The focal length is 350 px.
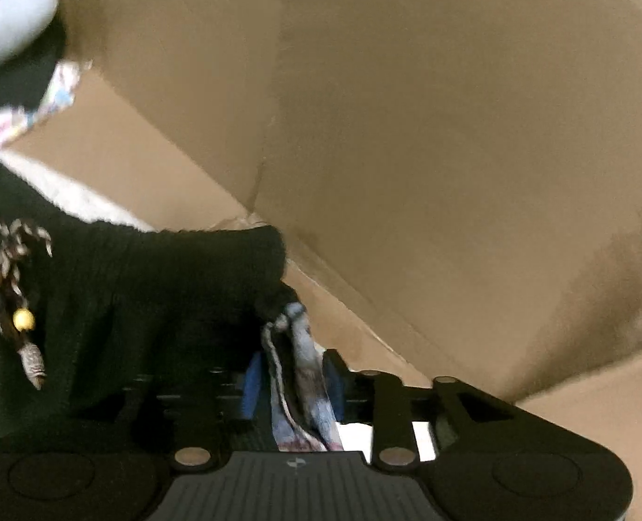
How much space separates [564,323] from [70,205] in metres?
0.269

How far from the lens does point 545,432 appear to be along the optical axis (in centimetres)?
5.5

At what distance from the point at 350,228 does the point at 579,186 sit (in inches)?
4.78

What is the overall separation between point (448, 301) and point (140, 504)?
0.152m

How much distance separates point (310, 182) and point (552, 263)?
135mm

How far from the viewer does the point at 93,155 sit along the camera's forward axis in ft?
0.761

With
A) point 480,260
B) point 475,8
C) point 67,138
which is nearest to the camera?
point 475,8

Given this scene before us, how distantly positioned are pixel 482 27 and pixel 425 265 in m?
0.109

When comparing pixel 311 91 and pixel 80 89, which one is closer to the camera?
pixel 311 91

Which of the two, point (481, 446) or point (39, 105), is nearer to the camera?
point (481, 446)

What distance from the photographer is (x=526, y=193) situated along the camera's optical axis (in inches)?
4.39

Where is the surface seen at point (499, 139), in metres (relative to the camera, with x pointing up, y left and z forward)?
(0.045, -0.066, 0.111)

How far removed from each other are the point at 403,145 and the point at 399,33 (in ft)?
0.164

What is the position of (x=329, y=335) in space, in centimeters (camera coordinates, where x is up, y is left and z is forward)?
(-4.2, -0.5, 19.2)

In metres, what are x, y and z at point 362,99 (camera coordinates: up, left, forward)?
(0.074, -0.020, 0.148)

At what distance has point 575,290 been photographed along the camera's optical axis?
108mm

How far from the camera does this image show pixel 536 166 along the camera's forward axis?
4.11 inches

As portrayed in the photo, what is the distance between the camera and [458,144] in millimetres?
125

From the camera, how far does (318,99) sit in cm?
16.6

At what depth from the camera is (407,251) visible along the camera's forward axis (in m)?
0.167

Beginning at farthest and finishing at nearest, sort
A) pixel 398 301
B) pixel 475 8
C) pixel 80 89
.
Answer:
pixel 80 89 > pixel 398 301 > pixel 475 8

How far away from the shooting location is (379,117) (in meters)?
0.146
